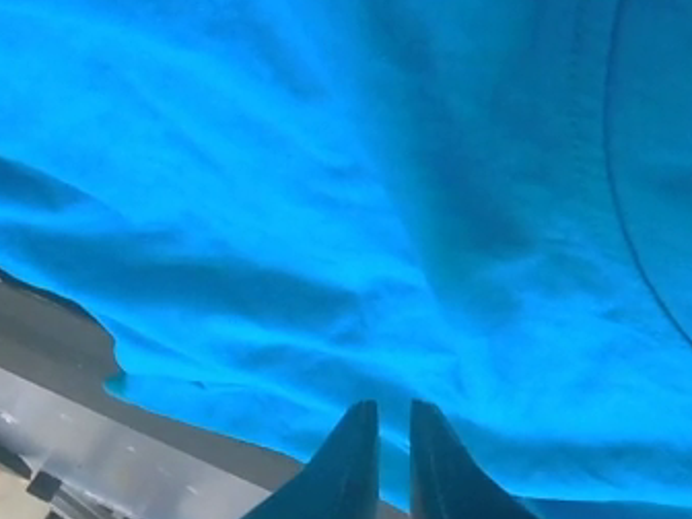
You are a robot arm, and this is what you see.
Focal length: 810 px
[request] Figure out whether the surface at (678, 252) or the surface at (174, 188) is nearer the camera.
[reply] the surface at (678, 252)
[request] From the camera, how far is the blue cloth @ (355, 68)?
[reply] 0.132 metres
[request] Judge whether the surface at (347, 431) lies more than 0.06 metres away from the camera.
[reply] yes
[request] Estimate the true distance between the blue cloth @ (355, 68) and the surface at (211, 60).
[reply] 0.032 metres
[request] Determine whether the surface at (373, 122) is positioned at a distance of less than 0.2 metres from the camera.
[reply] yes
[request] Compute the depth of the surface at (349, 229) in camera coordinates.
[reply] 0.174 metres
